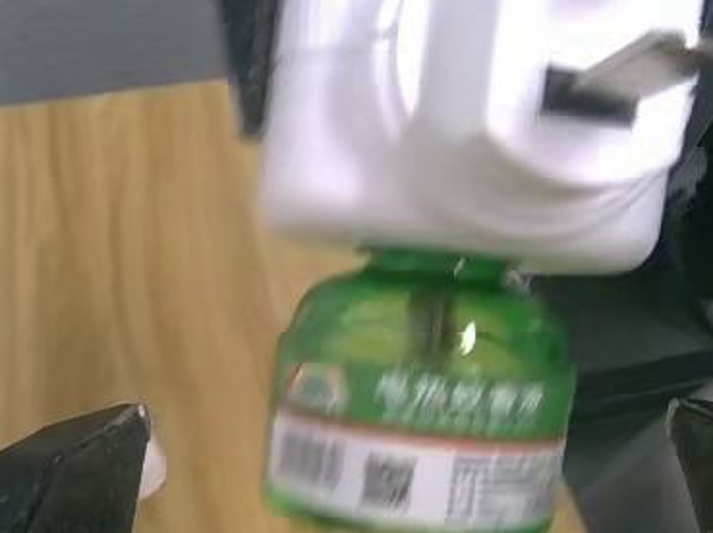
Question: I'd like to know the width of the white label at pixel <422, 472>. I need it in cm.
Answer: 1.1 centimeters

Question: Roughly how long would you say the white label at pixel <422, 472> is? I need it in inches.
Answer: 1.5 inches

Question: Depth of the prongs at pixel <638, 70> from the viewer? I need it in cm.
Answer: 7.0 centimeters

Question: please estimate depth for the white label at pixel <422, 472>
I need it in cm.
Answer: 9.0 centimeters

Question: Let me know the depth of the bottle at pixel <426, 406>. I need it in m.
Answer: 0.090 meters

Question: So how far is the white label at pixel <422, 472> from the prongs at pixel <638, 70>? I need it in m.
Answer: 0.048 meters

